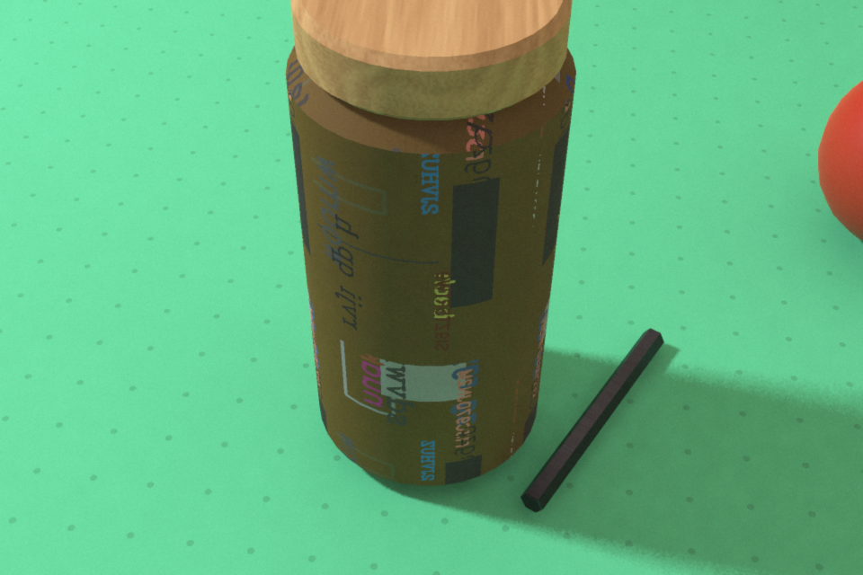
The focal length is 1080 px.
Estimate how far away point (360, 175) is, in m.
0.229
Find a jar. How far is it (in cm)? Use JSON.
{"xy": [430, 221], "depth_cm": 23.3}
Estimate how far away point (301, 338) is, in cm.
34.9
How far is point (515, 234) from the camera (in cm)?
24.4
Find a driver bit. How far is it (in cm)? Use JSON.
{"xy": [591, 421], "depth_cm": 31.7}
